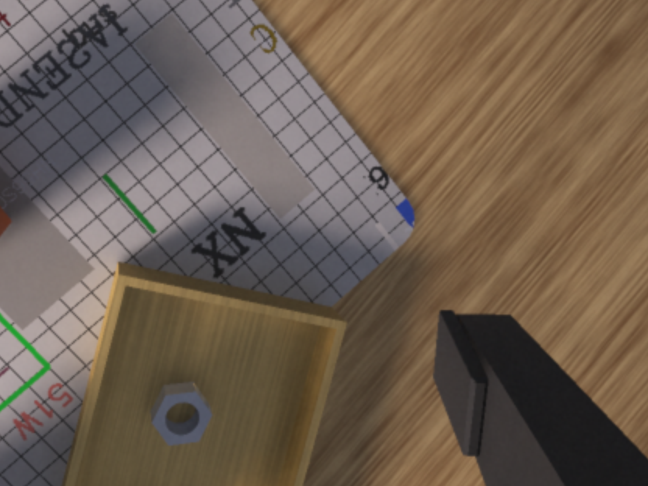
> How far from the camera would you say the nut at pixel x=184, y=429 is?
11.1 inches
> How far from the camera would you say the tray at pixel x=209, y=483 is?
11.6 inches
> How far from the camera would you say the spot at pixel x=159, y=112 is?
10.5 inches
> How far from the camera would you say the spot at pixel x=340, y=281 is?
11.7 inches
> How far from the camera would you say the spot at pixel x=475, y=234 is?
12.3 inches
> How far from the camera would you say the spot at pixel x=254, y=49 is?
10.7 inches
